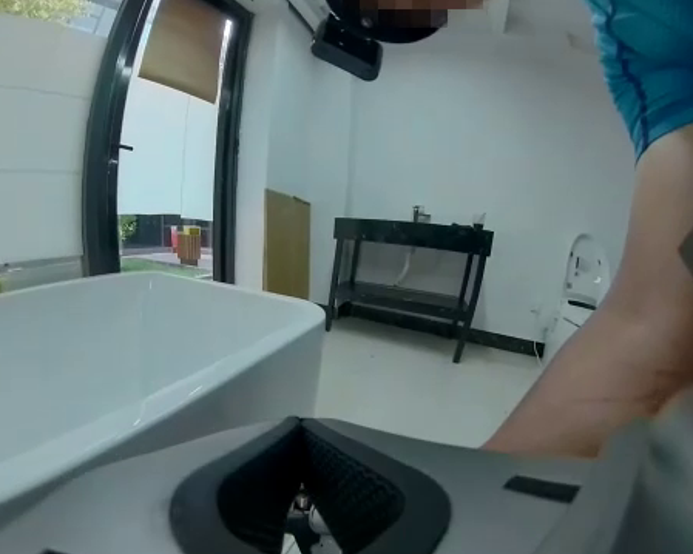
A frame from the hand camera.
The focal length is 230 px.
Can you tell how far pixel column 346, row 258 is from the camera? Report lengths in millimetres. 2096 mm
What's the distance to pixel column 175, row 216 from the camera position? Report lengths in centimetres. 118.5 cm
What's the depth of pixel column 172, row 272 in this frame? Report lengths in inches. 47.9 in
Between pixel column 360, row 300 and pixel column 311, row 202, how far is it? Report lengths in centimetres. 98.6 cm
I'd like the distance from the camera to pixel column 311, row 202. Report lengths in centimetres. 202.5 cm
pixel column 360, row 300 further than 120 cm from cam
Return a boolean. True
